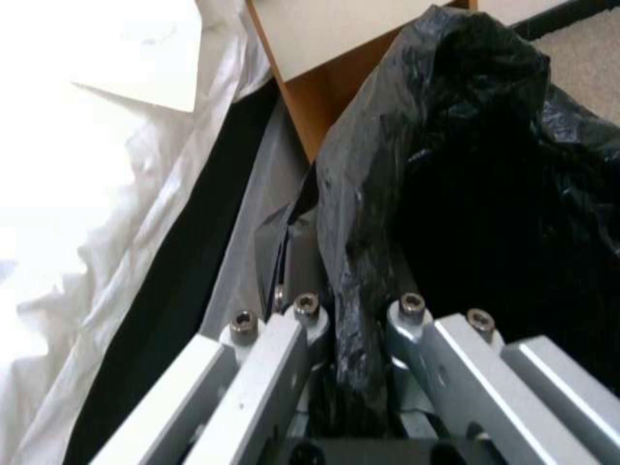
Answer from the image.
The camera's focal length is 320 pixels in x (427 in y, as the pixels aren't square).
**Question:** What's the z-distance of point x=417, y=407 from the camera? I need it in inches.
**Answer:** 3.8 inches

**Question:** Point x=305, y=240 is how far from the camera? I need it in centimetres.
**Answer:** 12.8 centimetres

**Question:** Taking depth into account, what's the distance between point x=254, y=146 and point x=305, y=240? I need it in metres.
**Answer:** 0.625 metres

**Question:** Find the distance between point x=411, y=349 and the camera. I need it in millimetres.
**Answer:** 93 millimetres

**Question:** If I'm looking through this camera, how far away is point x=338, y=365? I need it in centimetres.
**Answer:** 9.6 centimetres

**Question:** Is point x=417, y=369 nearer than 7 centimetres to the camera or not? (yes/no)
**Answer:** no

